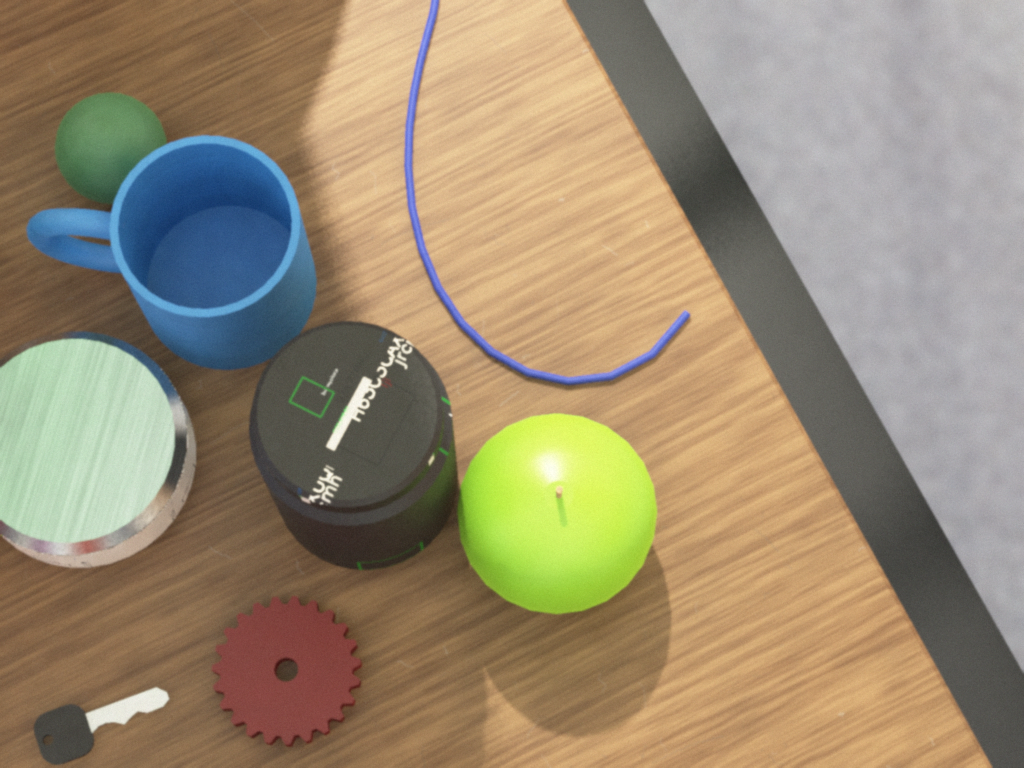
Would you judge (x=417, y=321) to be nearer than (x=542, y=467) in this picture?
No

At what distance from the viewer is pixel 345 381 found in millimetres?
799

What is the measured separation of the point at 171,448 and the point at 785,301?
97.2 cm

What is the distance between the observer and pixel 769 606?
2.944ft

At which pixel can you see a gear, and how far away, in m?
(274,647), 0.884 m

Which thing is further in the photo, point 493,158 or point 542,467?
point 493,158

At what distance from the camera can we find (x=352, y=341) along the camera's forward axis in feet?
2.631

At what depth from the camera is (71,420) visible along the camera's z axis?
0.878m

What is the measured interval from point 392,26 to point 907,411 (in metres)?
0.816

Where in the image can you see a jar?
(355, 444)

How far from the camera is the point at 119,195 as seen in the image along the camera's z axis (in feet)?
2.812

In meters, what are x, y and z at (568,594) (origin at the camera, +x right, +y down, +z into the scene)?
(0.020, 0.075, 0.849)

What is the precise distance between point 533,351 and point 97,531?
0.593 ft

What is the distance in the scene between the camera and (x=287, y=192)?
0.857 metres

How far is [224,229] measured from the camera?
0.929 meters

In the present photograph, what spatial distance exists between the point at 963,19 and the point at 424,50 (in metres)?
0.395

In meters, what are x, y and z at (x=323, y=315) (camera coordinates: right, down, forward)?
(-0.073, -0.027, 0.925)

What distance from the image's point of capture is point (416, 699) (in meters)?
0.889
